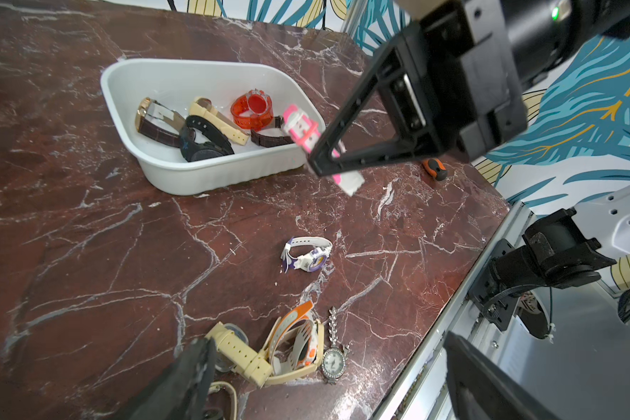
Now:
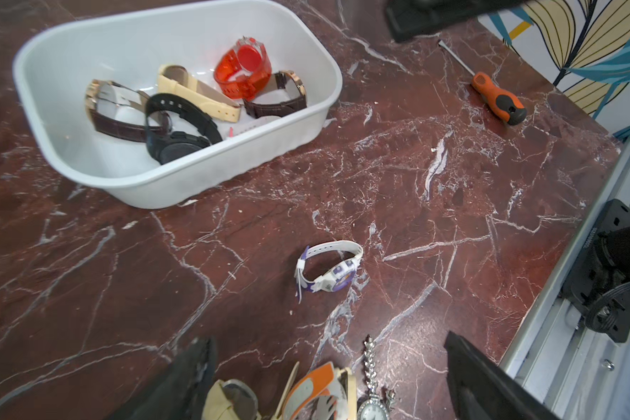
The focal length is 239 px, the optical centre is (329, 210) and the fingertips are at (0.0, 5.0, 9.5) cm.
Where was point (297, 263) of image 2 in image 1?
[285, 246]
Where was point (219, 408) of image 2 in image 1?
[224, 332]
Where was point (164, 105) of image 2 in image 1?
[194, 123]
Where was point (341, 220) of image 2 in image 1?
[316, 225]
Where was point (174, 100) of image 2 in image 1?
[202, 121]
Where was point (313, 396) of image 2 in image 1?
[297, 318]
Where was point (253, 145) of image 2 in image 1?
[258, 160]
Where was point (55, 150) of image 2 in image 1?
[126, 133]
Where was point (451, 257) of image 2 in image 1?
[394, 261]
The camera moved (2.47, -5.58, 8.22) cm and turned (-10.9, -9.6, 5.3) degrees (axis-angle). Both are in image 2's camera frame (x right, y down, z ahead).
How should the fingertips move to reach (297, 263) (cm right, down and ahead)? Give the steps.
Match in image 1: (285, 246)
Lens distortion: small
With the camera's turn undone = (285, 246) rotated by (10.9, 9.6, -5.3) degrees = (327, 202)
Shift in y = 202 − 263 = -61 px
Pixels from centre = 202 − 210 = -8 px
Depth = (focal length × move down − pixels from centre × move ahead) / shift = (239 × (-5.58) − (-8) × 8.22) / (-61) = (-1333.62 − (-65.76)) / (-61) = -1267.86 / (-61) = 20.8 cm
Right of the camera ≈ -2.7 cm
Down from the camera ≈ 4.3 cm
Offset = (right, down, depth) − fingertips = (-2.7, 4.3, 20.8) − (0.0, 5.0, 9.5) = (-2.7, -0.7, 11.3) cm
Between the fingers? no
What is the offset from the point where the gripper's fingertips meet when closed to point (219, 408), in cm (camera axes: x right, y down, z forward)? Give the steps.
Match in image 1: (224, 332)
Lens distortion: small
With the camera's turn undone = (224, 332) rotated by (10.9, 9.6, -5.3) degrees = (283, 281)
Shift in y = 281 − 408 = -127 px
Pixels from centre = 281 − 210 = 71 px
Depth = (focal length × move down − pixels from centre × move ahead) / shift = (239 × (-5.58) − 71 × 8.22) / (-127) = (-1333.62 − 583.62) / (-127) = -1917.24 / (-127) = 15.1 cm
Right of the camera ≈ -6.9 cm
Down from the camera ≈ 11.8 cm
Offset = (right, down, depth) − fingertips = (-6.9, 11.8, 15.1) − (0.0, 5.0, 9.5) = (-6.9, 6.8, 5.6) cm
Between the fingers? no
